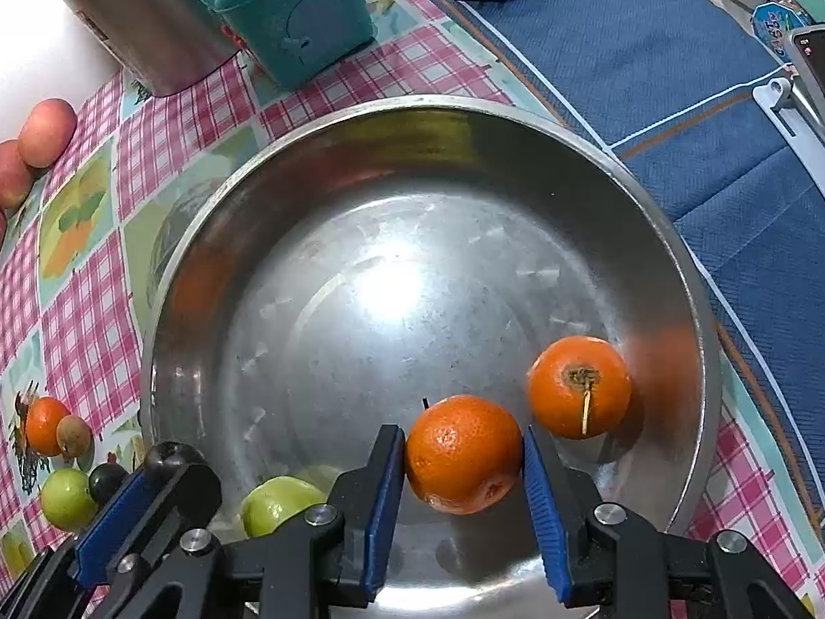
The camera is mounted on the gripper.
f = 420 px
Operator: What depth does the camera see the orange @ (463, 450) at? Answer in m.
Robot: About 0.107 m
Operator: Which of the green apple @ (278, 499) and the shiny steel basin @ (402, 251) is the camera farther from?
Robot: The shiny steel basin
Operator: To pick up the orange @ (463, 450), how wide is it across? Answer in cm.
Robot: About 3.3 cm
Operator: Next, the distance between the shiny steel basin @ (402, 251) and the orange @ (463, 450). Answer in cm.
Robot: About 10.2 cm
